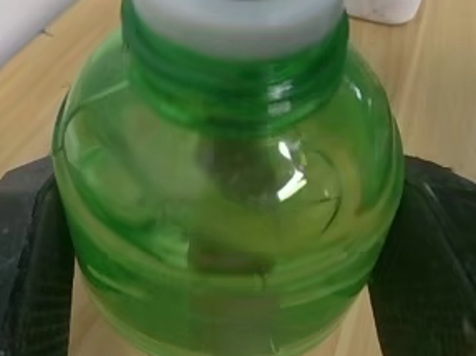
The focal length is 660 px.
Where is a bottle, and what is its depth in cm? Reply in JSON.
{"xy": [228, 202], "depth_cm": 6.8}
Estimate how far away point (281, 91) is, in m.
0.06
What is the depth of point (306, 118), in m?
0.07
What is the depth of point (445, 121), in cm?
31.5
